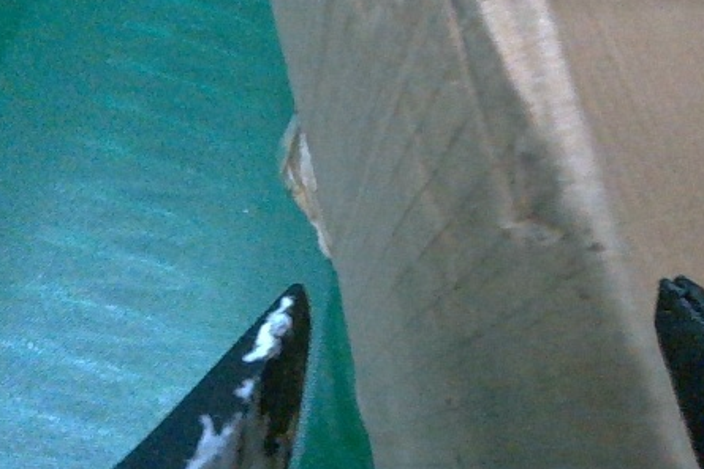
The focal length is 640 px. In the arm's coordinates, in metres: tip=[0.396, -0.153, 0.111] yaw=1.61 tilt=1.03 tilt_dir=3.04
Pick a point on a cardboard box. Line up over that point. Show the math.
Cardboard box: pixel (600, 11)
Where the gripper would land: (488, 306)
Offset right in the picture ~ 0.111 m
Offset up in the picture ~ 0.190 m
Picture right, in the arm's axes = (cos(yaw), sin(yaw)) = (cos(1.61), sin(1.61)) = (-0.039, 0.999)
Picture up, in the arm's axes = (-sin(yaw), cos(yaw)) = (-0.999, -0.039)
Move = offset right * picture right + offset up * picture up = 0.111 * (-0.039, 0.999) + 0.190 * (-0.999, -0.039) = (-0.194, 0.103) m
New position = tip + move = (0.396, -0.153) + (-0.194, 0.103) = (0.202, -0.050) m
Length of the move = sqrt((-0.194)**2 + 0.103**2) = 0.220 m
Already lined up (within 0.02 m)? 0.220 >= 0.02, so no
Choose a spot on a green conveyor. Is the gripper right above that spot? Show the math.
Green conveyor: pixel (108, 225)
Where the gripper would land: (488, 306)
Offset right in the picture ~ -0.101 m
Offset up in the picture ~ 0.065 m
Picture right, in the arm's axes = (cos(yaw), sin(yaw)) = (cos(1.61), sin(1.61)) = (-0.039, 0.999)
Picture up, in the arm's axes = (-sin(yaw), cos(yaw)) = (-0.999, -0.039)
Move = offset right * picture right + offset up * picture up = -0.101 * (-0.039, 0.999) + 0.065 * (-0.999, -0.039) = (-0.061, -0.103) m
New position = tip + move = (0.396, -0.153) + (-0.061, -0.103) = (0.335, -0.256) m
Length of the move = sqrt((-0.061)**2 + (-0.103)**2) = 0.120 m
Lined up (within 0.02 m)? 0.120 >= 0.02, so no
